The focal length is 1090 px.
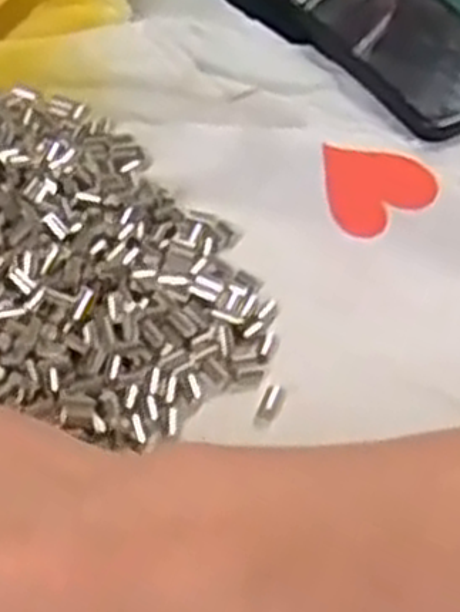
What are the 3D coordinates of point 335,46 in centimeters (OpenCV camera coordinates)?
(5.2, -12.8, 53.5)

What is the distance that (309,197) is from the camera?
1.472 ft

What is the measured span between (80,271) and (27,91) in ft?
0.388

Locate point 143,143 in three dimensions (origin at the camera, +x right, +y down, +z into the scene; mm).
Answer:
(-38, -71, 471)

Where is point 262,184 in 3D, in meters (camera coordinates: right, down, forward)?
(0.014, -0.051, 0.454)

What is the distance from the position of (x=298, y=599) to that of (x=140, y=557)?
40 millimetres

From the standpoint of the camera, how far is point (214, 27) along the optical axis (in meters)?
0.543

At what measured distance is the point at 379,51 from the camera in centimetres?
52.7

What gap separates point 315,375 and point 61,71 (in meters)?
0.185

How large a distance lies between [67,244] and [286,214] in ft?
0.312

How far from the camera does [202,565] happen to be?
0.267 m

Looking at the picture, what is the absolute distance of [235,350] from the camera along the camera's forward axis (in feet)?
1.287

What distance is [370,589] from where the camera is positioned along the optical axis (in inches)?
10.88

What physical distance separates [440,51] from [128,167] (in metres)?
0.182

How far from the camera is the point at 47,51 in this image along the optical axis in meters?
0.478

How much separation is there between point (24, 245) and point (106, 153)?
0.263 feet

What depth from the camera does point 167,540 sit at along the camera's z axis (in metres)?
0.266

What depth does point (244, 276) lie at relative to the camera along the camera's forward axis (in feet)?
1.368
